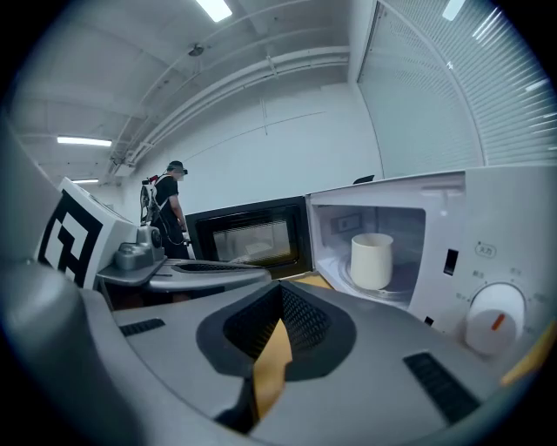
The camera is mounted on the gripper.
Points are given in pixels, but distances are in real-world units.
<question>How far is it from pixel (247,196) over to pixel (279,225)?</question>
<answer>Close to 1751 mm.</answer>
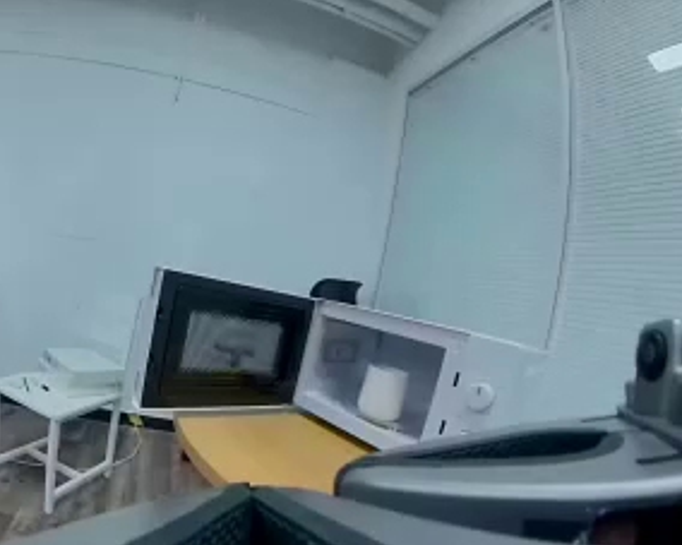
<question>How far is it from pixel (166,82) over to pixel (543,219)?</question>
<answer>Close to 2156 mm.</answer>
